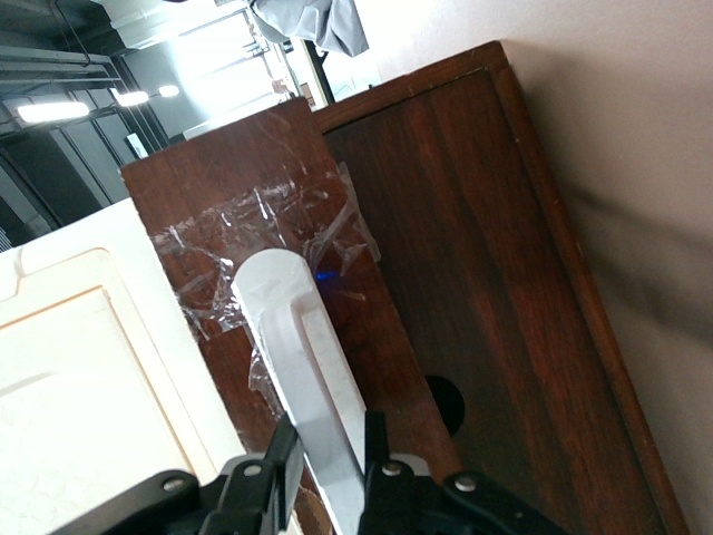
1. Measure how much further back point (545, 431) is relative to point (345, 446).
around 4.5 in
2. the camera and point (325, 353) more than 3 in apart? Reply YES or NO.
YES
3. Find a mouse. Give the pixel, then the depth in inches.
not in the image
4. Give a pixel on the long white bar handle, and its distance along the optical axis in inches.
(295, 334), 5.7 in
